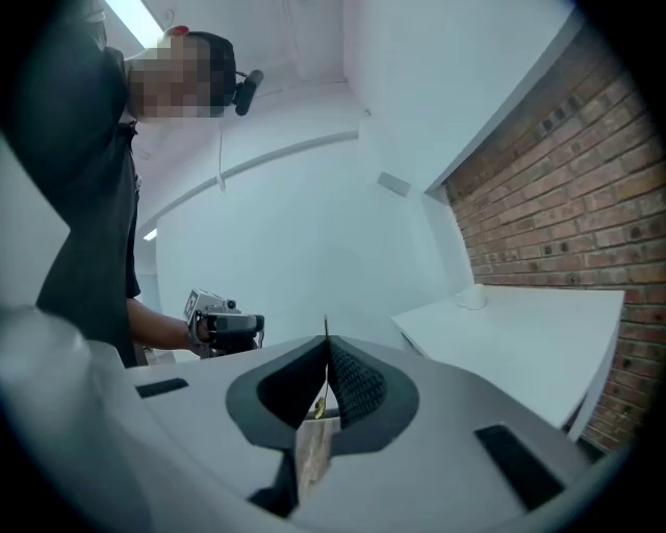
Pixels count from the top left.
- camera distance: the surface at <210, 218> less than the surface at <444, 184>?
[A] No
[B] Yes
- A
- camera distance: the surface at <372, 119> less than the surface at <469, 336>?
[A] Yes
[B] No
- B
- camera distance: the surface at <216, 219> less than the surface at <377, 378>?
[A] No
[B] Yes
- A
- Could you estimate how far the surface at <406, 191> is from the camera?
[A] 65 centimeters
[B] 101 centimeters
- B
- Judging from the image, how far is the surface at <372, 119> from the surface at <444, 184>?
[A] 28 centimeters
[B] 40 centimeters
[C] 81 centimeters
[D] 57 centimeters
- C
